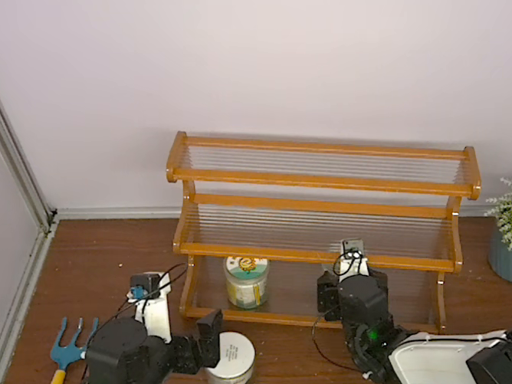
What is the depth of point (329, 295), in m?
0.91
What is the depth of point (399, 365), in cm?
72.9
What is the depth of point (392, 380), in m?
0.75
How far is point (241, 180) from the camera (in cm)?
87.9
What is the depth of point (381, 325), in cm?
79.3
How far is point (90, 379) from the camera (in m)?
0.61
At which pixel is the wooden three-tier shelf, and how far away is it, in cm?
(292, 208), 102.2 cm
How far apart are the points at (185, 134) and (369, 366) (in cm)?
49.4
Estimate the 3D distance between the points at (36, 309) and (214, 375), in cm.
44.0
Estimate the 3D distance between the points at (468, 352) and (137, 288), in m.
0.40
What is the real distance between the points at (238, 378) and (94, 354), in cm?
33.0
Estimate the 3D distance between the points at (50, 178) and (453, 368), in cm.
93.7
